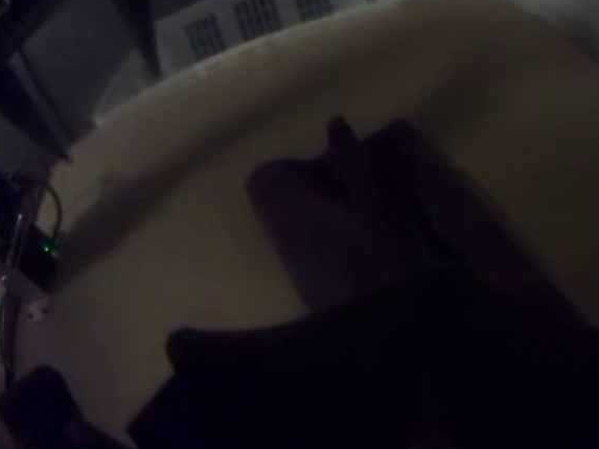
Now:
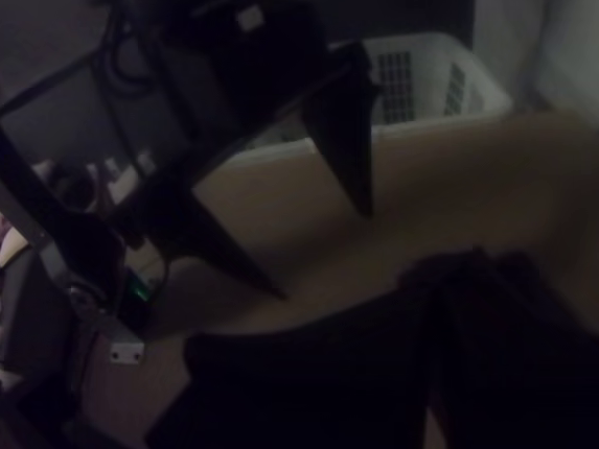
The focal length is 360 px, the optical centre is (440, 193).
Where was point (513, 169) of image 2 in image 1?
[406, 44]
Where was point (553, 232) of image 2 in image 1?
[447, 97]
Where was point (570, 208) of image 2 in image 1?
[472, 71]
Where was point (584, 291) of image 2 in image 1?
[487, 158]
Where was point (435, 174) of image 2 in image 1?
[316, 64]
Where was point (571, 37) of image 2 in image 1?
out of view
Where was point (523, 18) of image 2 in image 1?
out of view
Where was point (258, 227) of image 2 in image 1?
[143, 154]
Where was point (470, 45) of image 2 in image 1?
out of view
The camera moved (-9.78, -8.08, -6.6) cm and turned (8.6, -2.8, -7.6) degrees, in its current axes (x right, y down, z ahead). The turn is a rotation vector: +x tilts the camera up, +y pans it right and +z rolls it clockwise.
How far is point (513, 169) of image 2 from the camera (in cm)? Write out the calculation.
Match in image 1: (406, 44)
Lens distortion: too large to triangulate
Depth by eye ≈ 47.1 cm
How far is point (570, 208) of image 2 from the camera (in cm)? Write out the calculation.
Match in image 1: (472, 71)
Lens distortion: too large to triangulate
Depth by eye ≈ 42.1 cm
